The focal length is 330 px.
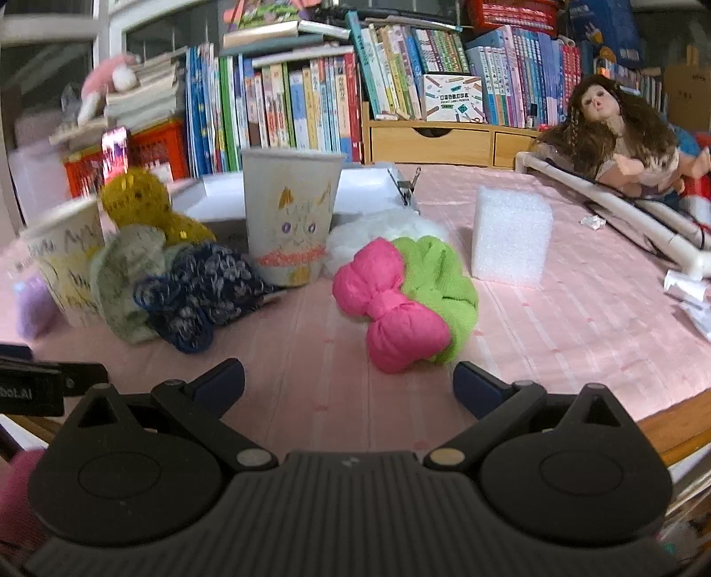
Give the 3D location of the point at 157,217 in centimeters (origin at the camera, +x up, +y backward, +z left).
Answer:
(4.7, -20.4, 13.9)

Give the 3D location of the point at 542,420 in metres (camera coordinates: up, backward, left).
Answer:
(-0.038, -0.076, -0.053)

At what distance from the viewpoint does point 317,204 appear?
0.673 feet

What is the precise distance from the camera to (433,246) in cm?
17.8

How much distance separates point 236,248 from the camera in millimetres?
278

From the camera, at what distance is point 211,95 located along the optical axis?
538 mm

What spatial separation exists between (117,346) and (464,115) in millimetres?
642

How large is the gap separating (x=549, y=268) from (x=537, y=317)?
0.077m

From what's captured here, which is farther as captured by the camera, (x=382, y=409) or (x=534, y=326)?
(x=534, y=326)

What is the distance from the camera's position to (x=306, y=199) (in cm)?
19.8

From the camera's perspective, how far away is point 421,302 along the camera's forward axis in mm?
150

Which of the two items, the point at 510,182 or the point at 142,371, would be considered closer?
the point at 142,371

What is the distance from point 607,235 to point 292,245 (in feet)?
1.140

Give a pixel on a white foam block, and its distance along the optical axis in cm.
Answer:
(511, 240), 20.9 cm

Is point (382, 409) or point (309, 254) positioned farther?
point (309, 254)

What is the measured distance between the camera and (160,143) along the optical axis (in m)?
0.554

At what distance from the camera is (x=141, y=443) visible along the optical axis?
5.2cm

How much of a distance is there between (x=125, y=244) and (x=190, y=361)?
0.313 feet
